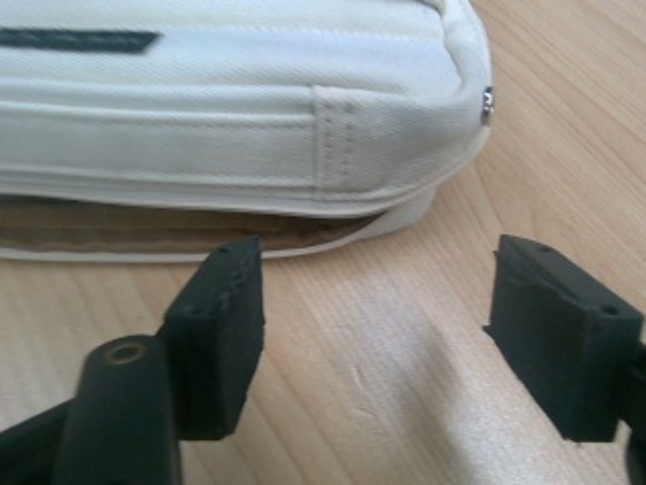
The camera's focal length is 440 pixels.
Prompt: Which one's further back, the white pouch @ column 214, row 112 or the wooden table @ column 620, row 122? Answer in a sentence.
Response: The wooden table is farther.

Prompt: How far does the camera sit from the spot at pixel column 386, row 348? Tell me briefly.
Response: 13.3 cm or so.

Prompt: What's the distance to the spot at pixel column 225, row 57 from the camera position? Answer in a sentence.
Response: It's 10.2 cm away.

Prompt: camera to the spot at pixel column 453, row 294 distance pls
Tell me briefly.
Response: Looks like 14.0 cm.

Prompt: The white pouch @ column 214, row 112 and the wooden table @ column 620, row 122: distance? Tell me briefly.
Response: About 15.8 cm apart.

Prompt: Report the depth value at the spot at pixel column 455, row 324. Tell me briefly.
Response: Approximately 13.6 cm.

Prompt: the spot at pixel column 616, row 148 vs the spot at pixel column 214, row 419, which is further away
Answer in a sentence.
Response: I'd go with the spot at pixel column 616, row 148.

